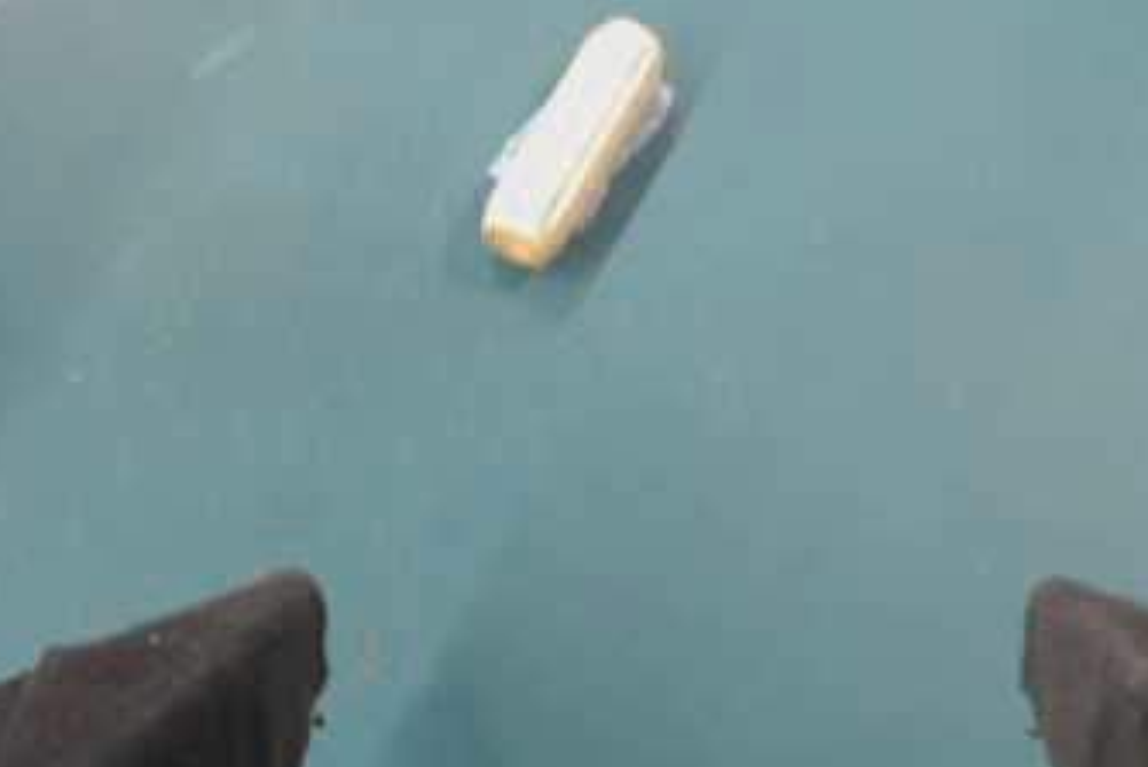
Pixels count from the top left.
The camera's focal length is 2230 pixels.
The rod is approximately 0.4 inches in width.
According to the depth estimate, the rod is 8.3 inches from the camera.
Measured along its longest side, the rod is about 1.1 inches.
